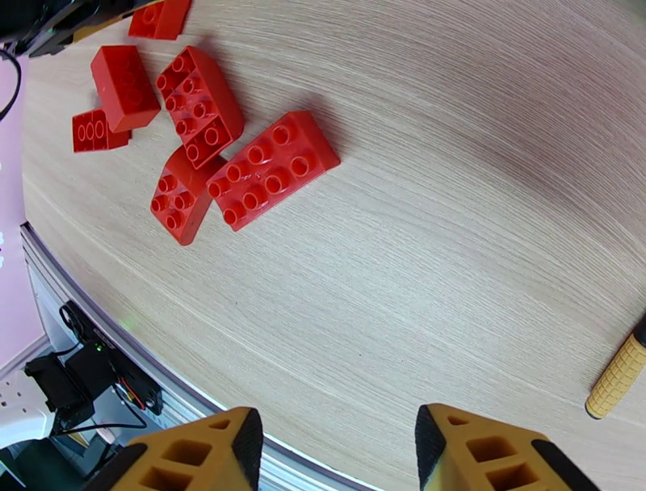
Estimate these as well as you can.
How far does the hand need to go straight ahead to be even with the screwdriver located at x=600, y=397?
About 2.2 centimeters.
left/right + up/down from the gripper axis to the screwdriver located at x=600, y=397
Right: 15.1 centimeters; down: 4.9 centimeters.
